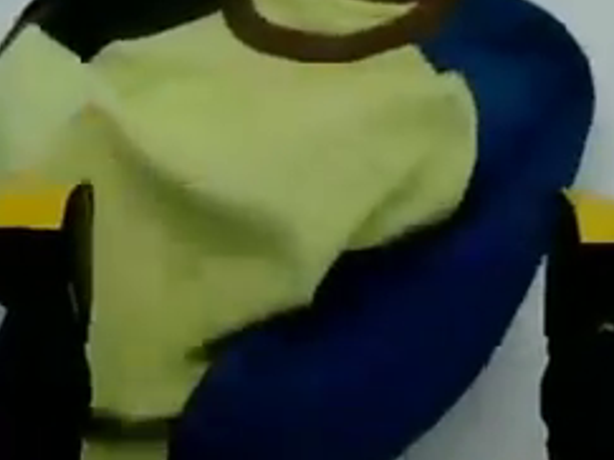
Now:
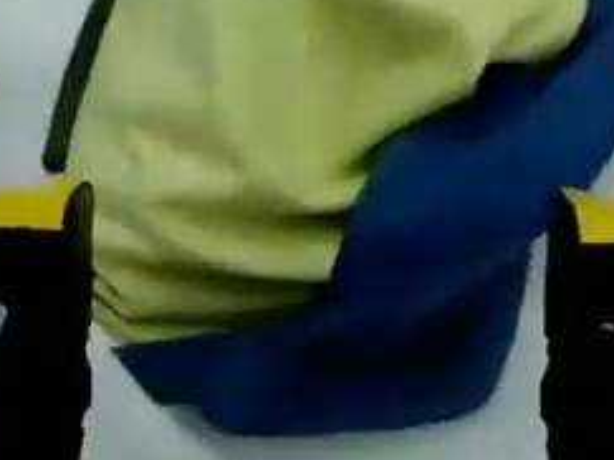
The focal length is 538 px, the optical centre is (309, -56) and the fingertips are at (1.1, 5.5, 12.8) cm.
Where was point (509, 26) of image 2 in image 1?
[388, 183]
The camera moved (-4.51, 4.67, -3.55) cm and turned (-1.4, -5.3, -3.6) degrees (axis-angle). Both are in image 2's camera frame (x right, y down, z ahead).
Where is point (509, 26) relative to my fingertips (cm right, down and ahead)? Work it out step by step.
Match in image 1: (388, 183)
Lens distortion: too large to triangulate
Depth by eye ≈ 18.0 cm
Right of the camera ≈ 7.1 cm
Down from the camera ≈ 2.9 cm
Offset = (right, down, depth) − fingertips = (7.1, 2.9, 18.0) − (1.1, 5.5, 12.8) = (6.0, -2.6, 5.2) cm
Between the fingers? no
